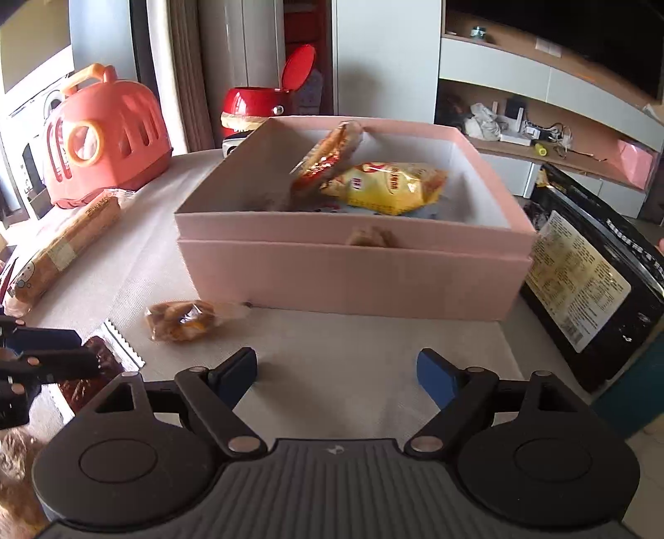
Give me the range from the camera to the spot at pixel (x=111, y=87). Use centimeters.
24

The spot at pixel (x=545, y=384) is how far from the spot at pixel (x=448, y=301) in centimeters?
10

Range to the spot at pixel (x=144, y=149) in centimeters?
30

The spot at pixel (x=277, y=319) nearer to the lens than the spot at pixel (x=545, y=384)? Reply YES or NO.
NO

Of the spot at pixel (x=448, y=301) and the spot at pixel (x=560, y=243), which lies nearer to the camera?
spot at pixel (x=448, y=301)

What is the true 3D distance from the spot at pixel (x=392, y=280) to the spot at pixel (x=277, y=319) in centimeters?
7

